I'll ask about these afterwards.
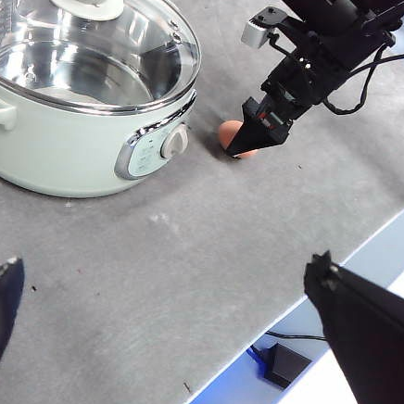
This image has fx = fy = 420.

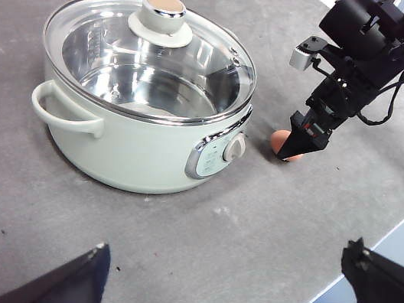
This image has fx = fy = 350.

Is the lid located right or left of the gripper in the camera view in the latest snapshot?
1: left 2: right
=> 1
